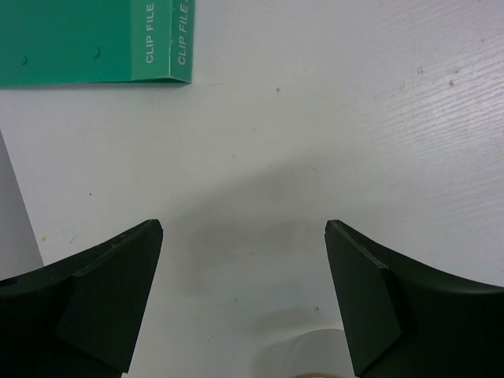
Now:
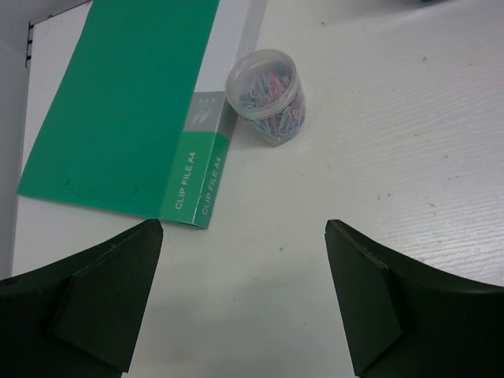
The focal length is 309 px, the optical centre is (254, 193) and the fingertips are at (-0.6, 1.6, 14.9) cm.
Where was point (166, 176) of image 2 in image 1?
[127, 24]
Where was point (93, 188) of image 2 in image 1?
[53, 61]
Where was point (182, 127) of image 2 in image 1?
out of view
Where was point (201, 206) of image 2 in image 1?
[176, 54]
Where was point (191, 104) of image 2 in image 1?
out of view
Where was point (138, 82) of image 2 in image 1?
out of view
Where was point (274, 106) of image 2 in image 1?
out of view
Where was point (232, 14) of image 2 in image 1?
out of view
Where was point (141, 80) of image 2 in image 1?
out of view
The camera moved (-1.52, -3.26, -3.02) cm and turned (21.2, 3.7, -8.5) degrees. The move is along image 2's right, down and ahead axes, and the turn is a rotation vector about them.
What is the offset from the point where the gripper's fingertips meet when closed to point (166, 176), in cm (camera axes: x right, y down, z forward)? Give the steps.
Match in image 1: (127, 24)
Lens distortion: small
Corrected for the turn = (127, 24) rotated by (-21.2, -3.7, 8.5) degrees = (137, 134)
Shift in y = 134 - 176 = -42 px
Pixels from centre = 134 - 193 = -59 px
Depth = (focal length * move down - pixels from centre * move ahead) / shift = (309 * (-3.26) - (-59) * (-3.02)) / (-42) = (-1007.34 - 178.18) / (-42) = -1185.52 / (-42) = 28.2 cm
Right of the camera = (x - centre x) * depth / focal length = (166 - 254) * 28.2 / 309 = -8.0 cm
Down from the camera = (y - centre y) * depth / focal length = (176 - 193) * 28.2 / 309 = -1.6 cm
Offset = (right, down, depth) - fingertips = (-8.0, -1.6, 28.2) - (-0.6, 1.6, 14.9) = (-7.4, -3.2, 13.3) cm
Between the fingers? no
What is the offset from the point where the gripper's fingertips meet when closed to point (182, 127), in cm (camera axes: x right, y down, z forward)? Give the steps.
Match in image 1: out of view, so can't triangulate
Depth by eye: about 28.5 cm
Right of the camera = (x - centre x) * depth / focal length = (182 - 254) * 28.5 / 309 = -6.6 cm
Down from the camera = (y - centre y) * depth / focal length = (127 - 193) * 28.5 / 309 = -6.1 cm
Offset = (right, down, depth) - fingertips = (-6.6, -6.1, 28.5) - (-0.6, 1.6, 14.9) = (-6.0, -7.7, 13.6) cm
Between the fingers? no
